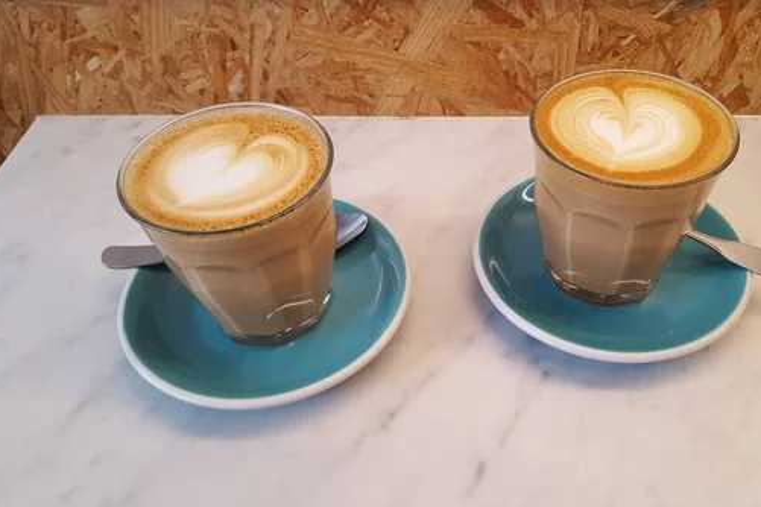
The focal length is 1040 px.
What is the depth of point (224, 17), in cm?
59.5
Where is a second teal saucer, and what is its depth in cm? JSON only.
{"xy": [608, 328], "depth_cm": 49.2}
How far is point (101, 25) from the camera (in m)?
0.60
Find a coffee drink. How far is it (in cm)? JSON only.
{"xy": [240, 213], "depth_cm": 44.7}
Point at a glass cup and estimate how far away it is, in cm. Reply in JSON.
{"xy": [254, 255], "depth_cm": 45.4}
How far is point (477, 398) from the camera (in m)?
0.47
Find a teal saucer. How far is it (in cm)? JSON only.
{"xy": [265, 371], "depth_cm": 47.5}
